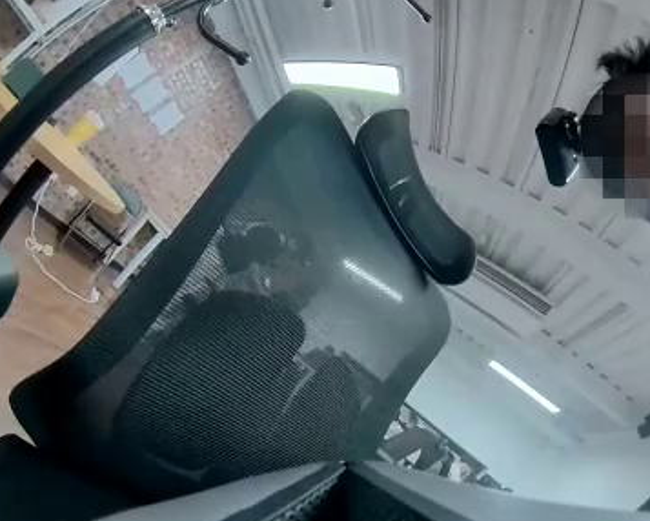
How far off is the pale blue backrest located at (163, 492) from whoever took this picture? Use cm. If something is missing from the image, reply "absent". absent
